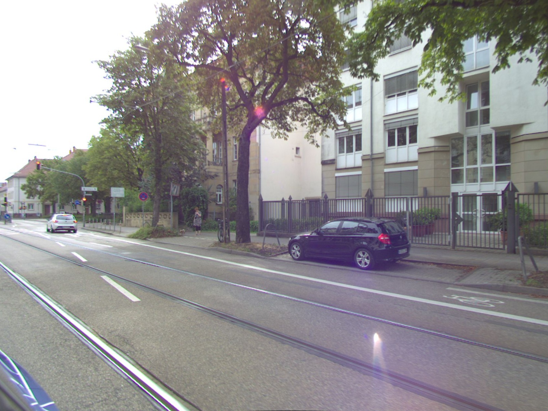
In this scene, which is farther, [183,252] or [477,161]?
[477,161]

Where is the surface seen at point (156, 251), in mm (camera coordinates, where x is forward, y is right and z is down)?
(15172, -5106, 1933)

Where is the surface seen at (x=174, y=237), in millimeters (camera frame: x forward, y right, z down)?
(21659, -6164, 1914)

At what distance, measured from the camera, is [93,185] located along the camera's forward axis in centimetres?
4491

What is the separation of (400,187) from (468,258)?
1014cm

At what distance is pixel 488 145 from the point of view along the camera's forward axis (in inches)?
750

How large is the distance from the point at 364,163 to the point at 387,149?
5.63ft

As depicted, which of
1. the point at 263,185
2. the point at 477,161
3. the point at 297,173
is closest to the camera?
the point at 477,161

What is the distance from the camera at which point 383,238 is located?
9.18m

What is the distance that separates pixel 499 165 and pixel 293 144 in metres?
19.3

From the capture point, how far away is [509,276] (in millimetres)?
7731

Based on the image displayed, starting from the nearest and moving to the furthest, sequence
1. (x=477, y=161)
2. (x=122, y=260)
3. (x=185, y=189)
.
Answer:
(x=122, y=260) < (x=477, y=161) < (x=185, y=189)

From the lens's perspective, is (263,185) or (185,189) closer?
(185,189)

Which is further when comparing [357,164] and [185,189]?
[185,189]

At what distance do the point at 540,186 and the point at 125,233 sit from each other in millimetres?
28042

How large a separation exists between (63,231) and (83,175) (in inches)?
1206

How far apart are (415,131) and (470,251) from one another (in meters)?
13.2

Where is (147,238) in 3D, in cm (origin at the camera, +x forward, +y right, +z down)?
(2120, -769, 198)

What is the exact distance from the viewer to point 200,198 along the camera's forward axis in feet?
83.4

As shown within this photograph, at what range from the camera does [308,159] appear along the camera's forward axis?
3329cm

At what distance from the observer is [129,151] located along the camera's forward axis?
155 feet

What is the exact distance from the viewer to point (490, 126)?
1706cm

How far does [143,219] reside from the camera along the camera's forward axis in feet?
106
